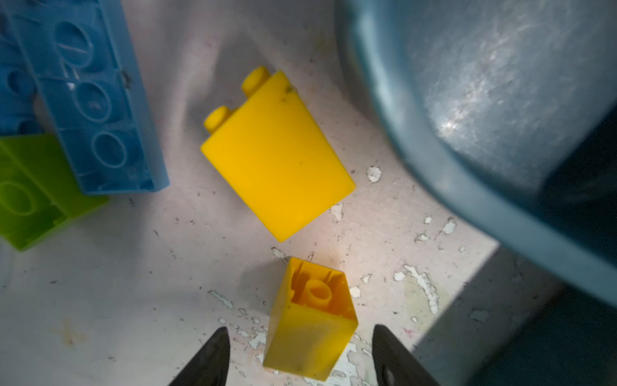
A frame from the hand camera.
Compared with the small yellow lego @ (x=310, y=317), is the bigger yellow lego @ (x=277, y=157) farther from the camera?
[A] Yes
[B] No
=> [B] No
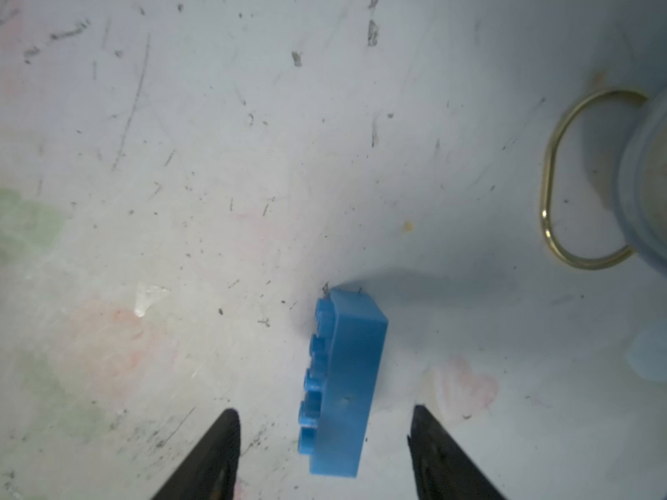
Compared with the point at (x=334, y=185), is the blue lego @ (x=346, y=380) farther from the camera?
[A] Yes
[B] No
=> [B] No
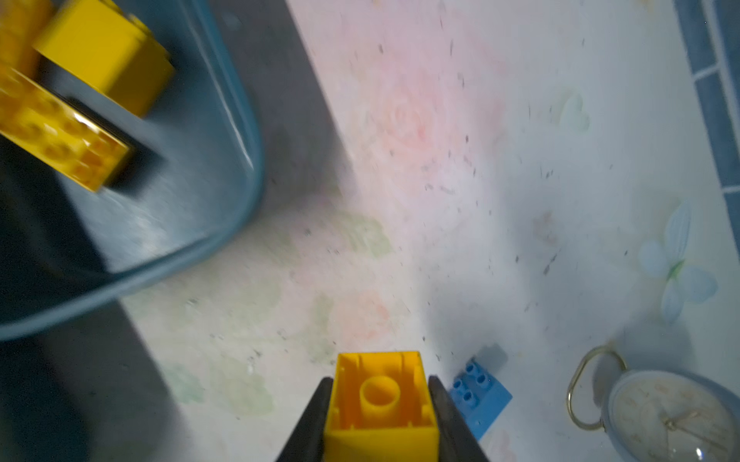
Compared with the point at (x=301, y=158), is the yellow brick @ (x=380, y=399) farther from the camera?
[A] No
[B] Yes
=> [A] No
